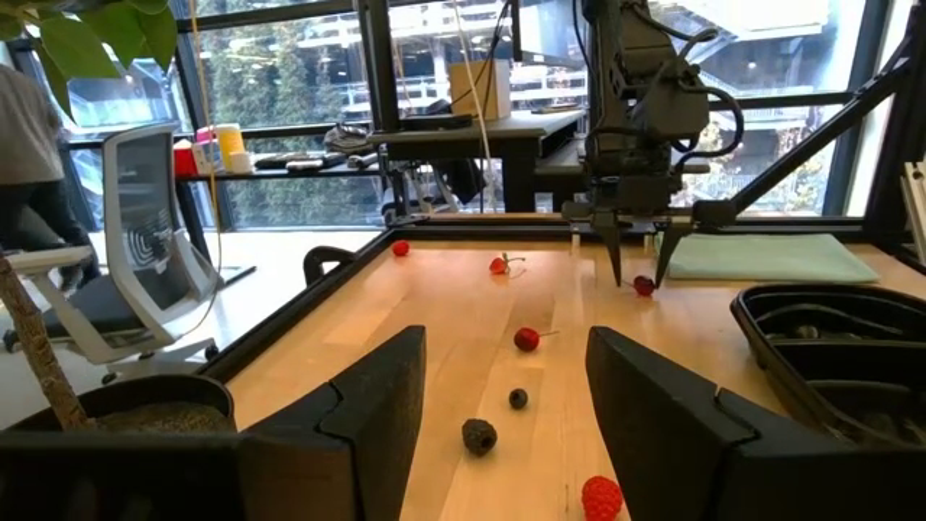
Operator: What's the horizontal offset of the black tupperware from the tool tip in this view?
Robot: 300 millimeters to the right
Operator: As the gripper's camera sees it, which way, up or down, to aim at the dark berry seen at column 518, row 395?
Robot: down
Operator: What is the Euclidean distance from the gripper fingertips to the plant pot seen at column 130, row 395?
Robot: 273 millimeters
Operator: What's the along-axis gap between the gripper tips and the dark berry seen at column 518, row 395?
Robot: 237 millimeters
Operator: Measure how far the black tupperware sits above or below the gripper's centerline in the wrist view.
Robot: 154 millimeters down
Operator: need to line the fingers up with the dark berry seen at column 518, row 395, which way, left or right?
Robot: right
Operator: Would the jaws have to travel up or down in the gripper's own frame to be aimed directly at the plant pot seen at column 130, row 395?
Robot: down
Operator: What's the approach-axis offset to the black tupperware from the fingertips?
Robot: 206 millimeters
